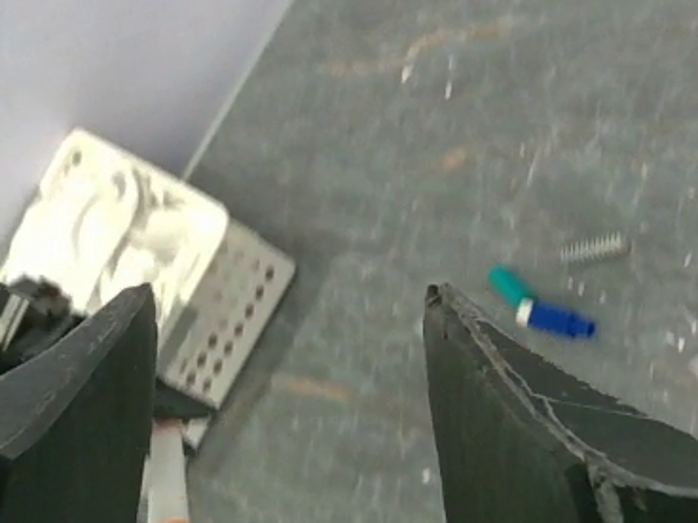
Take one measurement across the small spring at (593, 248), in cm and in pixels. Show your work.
Real size ≈ 3.4 cm
Opposite edges: (561, 255), (626, 242)
Apparent size = √((626 - 561)² + (255 - 242)²) = 66 px
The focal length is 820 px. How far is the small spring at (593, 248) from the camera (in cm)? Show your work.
Depth = focal length × real size / apparent size = 820 × 3.4 / 66 = 42.2 cm
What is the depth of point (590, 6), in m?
0.511
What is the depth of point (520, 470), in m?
0.085
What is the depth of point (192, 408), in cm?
37.0
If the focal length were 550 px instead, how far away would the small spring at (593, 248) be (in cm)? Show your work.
Depth = focal length × real size / apparent size = 550 × 3.4 / 66 = 28.3 cm
